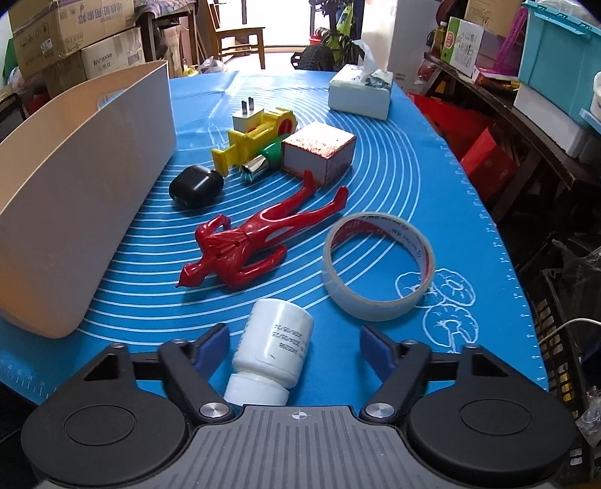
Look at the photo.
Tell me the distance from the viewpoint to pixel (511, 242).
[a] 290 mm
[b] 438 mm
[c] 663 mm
[c]
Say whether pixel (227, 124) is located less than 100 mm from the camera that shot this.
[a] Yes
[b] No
[b]
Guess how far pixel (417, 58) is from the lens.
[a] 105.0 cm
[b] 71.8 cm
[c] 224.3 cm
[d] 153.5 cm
[a]
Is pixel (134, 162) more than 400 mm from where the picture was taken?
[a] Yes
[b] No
[b]
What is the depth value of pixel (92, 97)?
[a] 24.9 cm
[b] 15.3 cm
[a]
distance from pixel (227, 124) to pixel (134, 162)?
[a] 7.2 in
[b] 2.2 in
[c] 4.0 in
[a]
